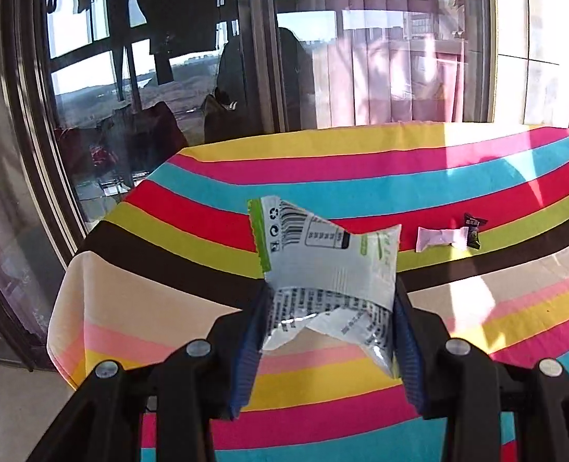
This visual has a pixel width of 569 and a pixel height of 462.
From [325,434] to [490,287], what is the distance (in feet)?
0.965

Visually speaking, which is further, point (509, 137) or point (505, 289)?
point (509, 137)

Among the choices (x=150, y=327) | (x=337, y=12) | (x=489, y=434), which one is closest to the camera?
(x=489, y=434)

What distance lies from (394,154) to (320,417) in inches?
16.55

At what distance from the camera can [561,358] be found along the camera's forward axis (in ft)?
0.803

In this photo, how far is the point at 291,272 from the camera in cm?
11.0

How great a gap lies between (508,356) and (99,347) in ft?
1.349

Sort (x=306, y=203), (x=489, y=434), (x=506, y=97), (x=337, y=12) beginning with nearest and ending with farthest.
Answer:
(x=489, y=434) → (x=306, y=203) → (x=506, y=97) → (x=337, y=12)

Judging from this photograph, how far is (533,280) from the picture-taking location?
0.359 m

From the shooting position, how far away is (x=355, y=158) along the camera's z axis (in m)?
0.511

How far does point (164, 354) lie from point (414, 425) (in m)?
0.246

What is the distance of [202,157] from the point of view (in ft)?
1.676

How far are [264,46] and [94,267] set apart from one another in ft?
1.539

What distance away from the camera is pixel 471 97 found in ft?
2.224

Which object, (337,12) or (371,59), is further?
(371,59)

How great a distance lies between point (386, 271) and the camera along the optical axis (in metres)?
0.108

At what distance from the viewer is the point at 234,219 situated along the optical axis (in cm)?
44.8

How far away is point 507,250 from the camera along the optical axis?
423mm

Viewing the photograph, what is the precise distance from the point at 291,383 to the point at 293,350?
4.5cm

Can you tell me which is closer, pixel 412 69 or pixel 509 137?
pixel 509 137

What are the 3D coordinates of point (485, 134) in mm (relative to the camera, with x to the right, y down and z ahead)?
(387, -186, 513)

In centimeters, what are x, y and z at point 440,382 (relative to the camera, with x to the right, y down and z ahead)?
(3.6, 3.7, 6.5)

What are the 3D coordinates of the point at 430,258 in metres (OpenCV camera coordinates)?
(0.219, 0.044, 0.448)
